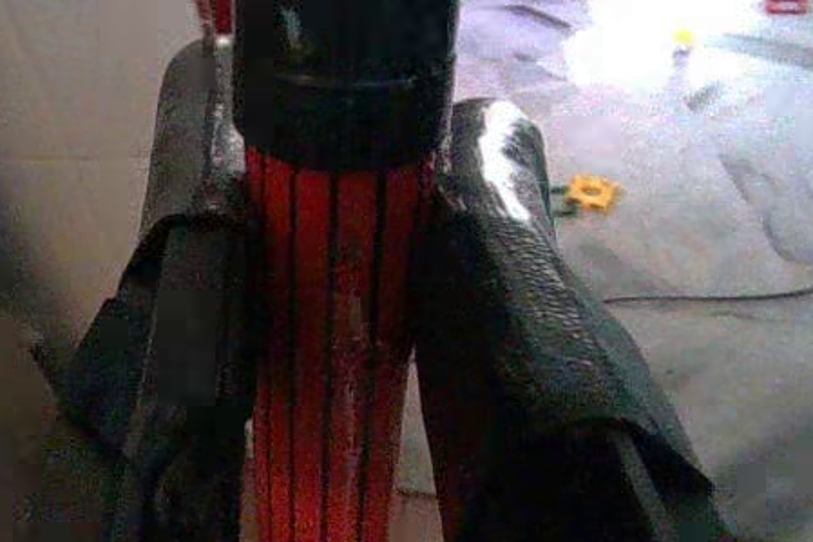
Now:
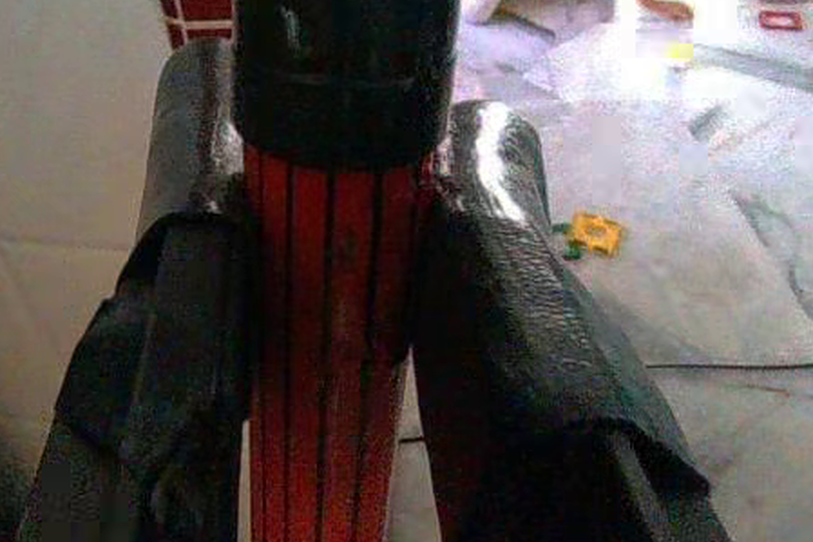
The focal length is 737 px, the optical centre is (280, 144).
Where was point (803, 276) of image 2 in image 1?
[778, 224]
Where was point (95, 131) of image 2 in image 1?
[143, 63]
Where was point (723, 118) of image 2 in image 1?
[720, 93]
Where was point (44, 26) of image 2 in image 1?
out of view
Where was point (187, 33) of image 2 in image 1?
out of view
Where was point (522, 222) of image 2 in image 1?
on the gripper
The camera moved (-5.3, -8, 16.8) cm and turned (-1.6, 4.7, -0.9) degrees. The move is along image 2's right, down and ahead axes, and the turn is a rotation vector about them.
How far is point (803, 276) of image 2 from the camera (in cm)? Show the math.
Same point in image 1: (778, 224)
Lens distortion: small
Without the rotation = (778, 224) rotated by (1.6, -4.7, 0.9) degrees = (692, 207)
Disparity in x = 692 - 803 = -111 px
Pixels from centre = 692 - 280 = 412 px
Depth = (focal length × move right - pixels from centre × move ahead) / disparity = (737 × (-5.3) - 412 × 16.8) / (-111) = (-3906.1 - 6921.6) / (-111) = -10827.7 / (-111) = 97.5 cm
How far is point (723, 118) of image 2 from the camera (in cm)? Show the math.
Same point in image 1: (720, 93)
Lens distortion: small
Without the rotation = (720, 93) rotated by (1.6, -4.7, 0.9) degrees = (643, 81)
Disparity in x = 643 - 723 = -80 px
Pixels from centre = 643 - 280 = 363 px
Depth = (focal length × move right - pixels from centre × move ahead) / disparity = (737 × (-5.3) - 363 × 16.8) / (-80) = (-3906.1 - 6098.4) / (-80) = -10004.5 / (-80) = 125.1 cm
